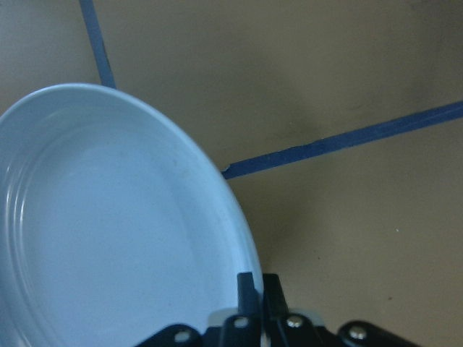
Tool tip moves 100mm along its heading. Still short of the light blue plate at pixel (126, 241) afterwards? No
how much to move the arm left or right and up or down so it lines up with the light blue plate at pixel (126, 241)
[millimeters] Left by 80mm / up by 10mm
